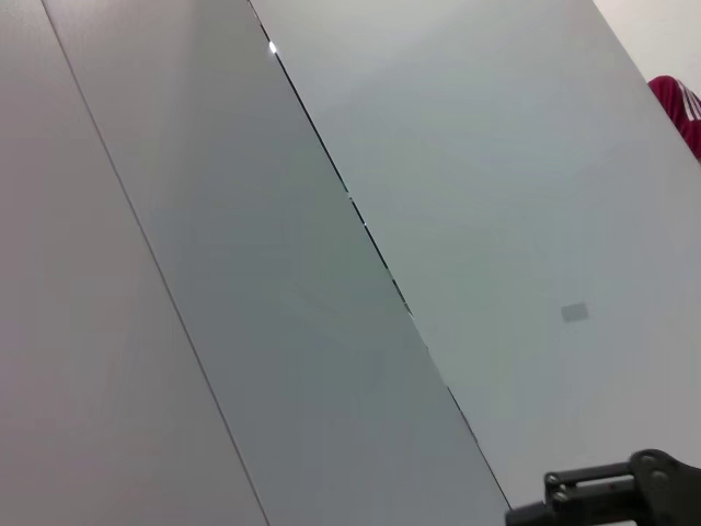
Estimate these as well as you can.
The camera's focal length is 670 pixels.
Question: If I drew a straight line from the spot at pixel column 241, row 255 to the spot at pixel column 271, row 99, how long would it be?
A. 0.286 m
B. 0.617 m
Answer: A

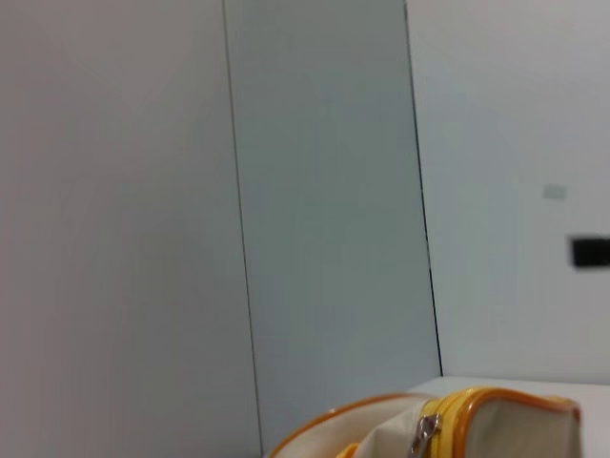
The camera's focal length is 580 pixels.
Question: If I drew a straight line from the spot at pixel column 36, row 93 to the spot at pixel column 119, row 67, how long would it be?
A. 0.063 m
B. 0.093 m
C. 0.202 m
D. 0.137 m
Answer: B

